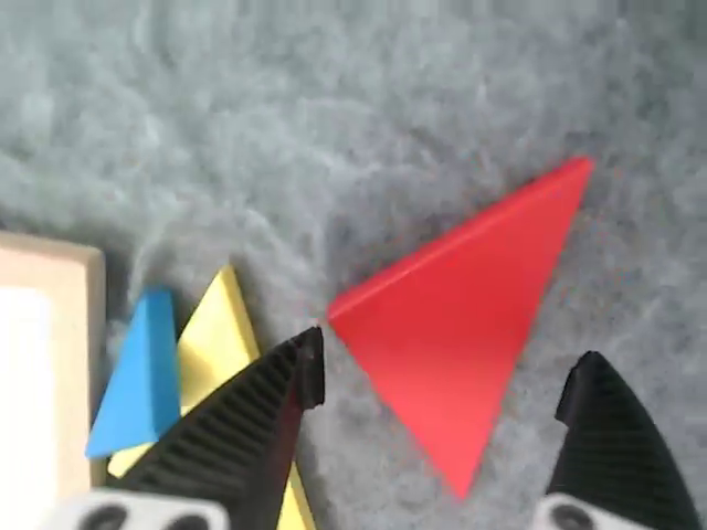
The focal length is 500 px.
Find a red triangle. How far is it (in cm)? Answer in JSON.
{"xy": [464, 310], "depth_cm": 11.8}
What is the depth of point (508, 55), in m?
0.108
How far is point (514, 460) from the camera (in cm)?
14.4
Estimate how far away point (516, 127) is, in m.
0.113
